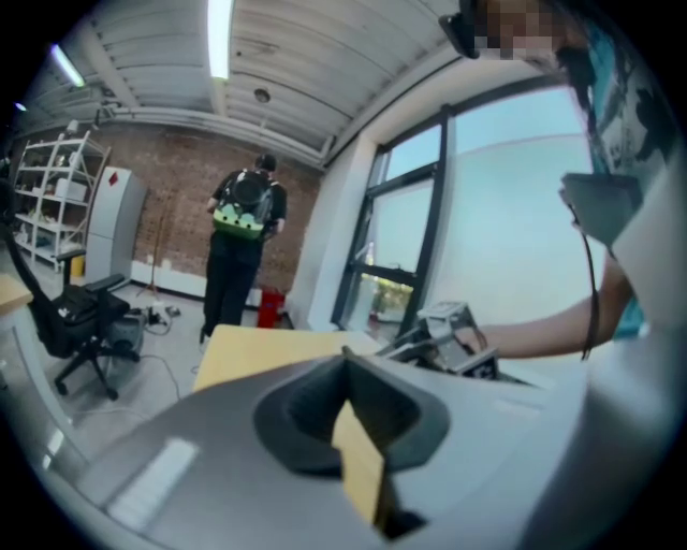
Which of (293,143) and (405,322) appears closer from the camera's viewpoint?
(405,322)

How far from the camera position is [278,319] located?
7.552 ft

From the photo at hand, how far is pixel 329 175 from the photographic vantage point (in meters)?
2.371

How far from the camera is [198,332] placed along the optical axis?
134.0 centimetres

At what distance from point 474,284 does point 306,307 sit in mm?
1622

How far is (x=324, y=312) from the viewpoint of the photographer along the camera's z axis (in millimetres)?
1786

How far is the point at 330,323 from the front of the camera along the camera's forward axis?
182.8 cm

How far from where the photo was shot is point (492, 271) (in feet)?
2.295

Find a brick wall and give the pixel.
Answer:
[177, 221]

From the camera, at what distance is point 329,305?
180.0cm

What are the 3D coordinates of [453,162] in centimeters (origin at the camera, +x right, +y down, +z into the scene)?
(80.1, -83.6, 92.3)

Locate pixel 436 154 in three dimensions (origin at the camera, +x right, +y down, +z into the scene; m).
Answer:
(0.795, -1.061, 1.109)

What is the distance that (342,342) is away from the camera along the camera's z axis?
2.095 feet

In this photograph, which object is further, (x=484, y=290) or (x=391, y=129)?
(x=391, y=129)

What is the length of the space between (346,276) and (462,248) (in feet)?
3.943

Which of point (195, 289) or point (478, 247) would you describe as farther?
point (195, 289)

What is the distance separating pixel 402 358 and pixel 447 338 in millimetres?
74

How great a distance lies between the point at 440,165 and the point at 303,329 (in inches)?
79.26
